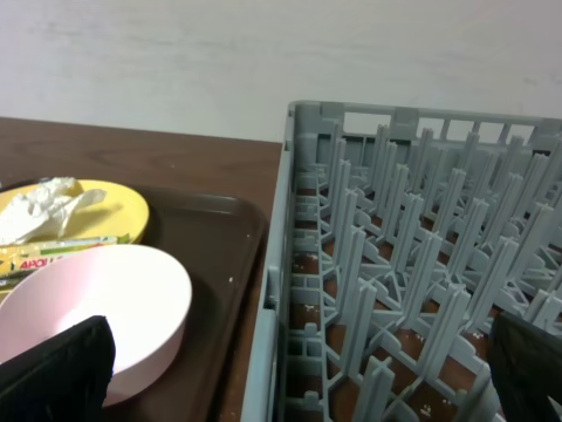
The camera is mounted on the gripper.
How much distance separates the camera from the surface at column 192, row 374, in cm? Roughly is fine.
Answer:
That's 26 cm.
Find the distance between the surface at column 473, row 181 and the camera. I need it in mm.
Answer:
461 mm, roughly.
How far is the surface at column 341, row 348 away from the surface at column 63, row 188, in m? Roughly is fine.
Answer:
Close to 0.31 m.
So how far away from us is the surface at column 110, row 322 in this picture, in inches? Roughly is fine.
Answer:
That's 11 in.
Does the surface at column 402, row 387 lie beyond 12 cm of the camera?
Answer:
Yes
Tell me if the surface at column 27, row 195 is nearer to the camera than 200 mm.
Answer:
No
